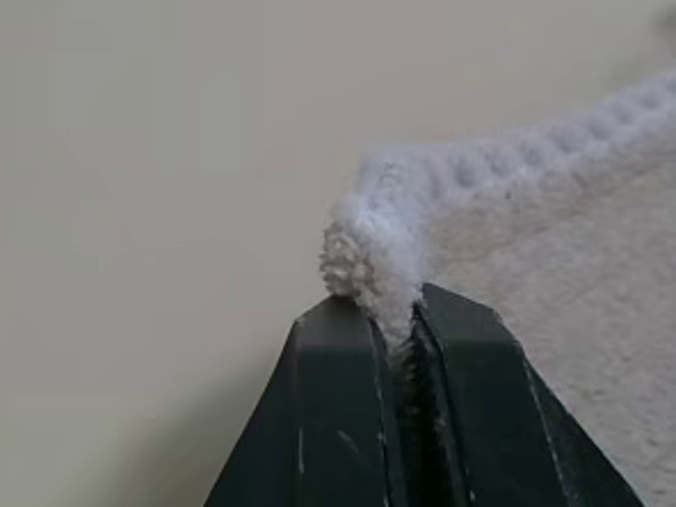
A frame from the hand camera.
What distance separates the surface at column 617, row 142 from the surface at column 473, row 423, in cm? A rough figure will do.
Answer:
About 7 cm, straight-line.
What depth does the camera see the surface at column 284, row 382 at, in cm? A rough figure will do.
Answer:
About 8 cm.
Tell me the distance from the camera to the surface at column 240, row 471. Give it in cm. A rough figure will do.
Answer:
I'd estimate 7 cm.
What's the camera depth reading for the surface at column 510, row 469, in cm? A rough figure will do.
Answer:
7 cm from the camera.
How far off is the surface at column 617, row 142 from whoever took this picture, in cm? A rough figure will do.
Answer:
13 cm, roughly.
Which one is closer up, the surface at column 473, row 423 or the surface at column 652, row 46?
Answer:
the surface at column 473, row 423
